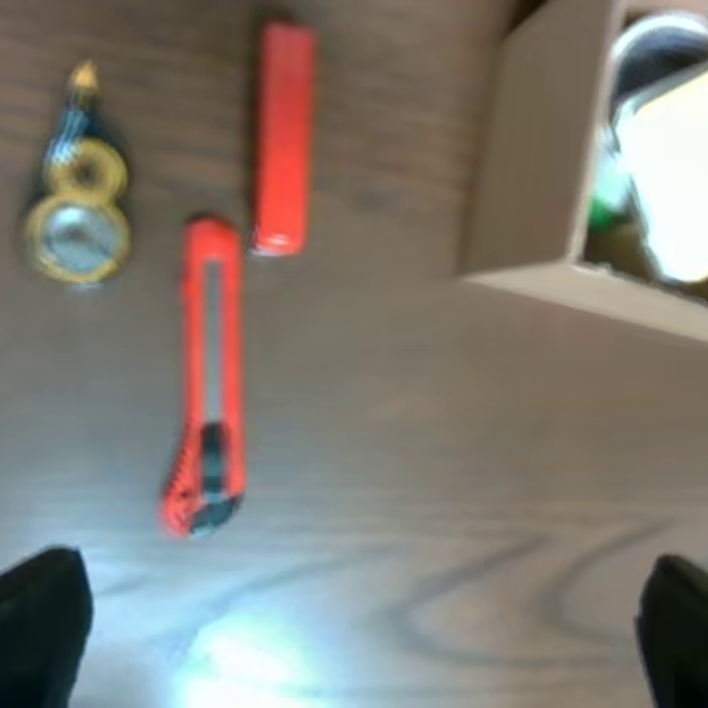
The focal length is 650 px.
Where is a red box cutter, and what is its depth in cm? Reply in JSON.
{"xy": [209, 478], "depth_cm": 30.2}
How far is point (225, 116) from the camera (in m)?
0.309
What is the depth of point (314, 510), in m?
0.331
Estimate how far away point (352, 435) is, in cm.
33.5
